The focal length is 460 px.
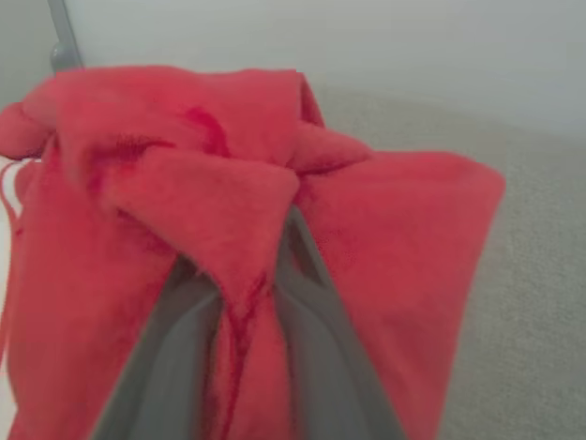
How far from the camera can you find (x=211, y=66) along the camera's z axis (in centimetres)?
63.1

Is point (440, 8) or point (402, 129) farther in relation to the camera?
point (440, 8)

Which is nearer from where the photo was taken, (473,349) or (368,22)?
(473,349)

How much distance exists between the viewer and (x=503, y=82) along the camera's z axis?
494mm

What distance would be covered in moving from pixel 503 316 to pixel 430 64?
0.348 metres

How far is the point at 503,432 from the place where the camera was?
208 millimetres

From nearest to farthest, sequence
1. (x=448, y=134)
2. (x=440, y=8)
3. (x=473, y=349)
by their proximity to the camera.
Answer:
(x=473, y=349), (x=448, y=134), (x=440, y=8)

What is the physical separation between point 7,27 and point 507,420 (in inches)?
25.04

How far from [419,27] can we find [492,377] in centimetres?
38.5

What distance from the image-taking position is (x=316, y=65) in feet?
1.847

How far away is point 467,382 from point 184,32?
0.558 metres

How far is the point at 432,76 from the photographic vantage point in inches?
20.42

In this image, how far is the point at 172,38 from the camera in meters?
0.622

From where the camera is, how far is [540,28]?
0.445m

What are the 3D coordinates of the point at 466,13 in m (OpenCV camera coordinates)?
(0.174, -0.208, 0.459)

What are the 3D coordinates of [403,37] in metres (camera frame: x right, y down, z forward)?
(0.121, -0.200, 0.499)

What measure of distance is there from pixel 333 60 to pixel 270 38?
0.085m

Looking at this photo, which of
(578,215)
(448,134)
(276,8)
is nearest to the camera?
(578,215)

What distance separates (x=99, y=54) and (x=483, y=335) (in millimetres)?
677

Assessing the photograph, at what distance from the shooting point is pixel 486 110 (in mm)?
519

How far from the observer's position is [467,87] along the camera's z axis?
0.513m

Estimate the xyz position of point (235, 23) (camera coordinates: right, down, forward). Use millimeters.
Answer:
(-73, -250, 566)

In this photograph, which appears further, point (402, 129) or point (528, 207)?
point (402, 129)
